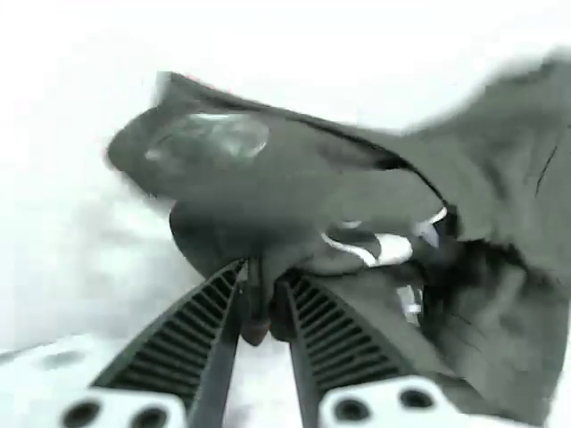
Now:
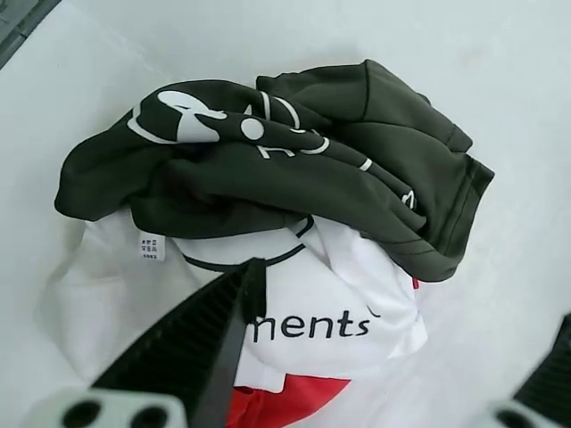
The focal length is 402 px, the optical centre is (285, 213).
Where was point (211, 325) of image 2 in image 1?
on the gripper
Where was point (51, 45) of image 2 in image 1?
out of view
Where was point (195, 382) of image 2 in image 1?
on the gripper
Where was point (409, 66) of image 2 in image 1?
[277, 89]
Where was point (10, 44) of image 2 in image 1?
out of view
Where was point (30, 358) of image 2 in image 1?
out of view
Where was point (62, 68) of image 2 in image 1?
out of view
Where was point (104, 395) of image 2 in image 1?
on the gripper
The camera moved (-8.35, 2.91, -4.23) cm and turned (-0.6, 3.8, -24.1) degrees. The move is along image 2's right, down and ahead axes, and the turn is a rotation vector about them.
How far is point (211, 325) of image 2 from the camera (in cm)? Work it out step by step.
Same point in image 1: it moves with the camera, so can't triangulate
Estimated depth: about 10.1 cm
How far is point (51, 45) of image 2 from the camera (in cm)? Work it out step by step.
Same point in image 1: out of view, so can't triangulate
Estimated depth: about 33.6 cm
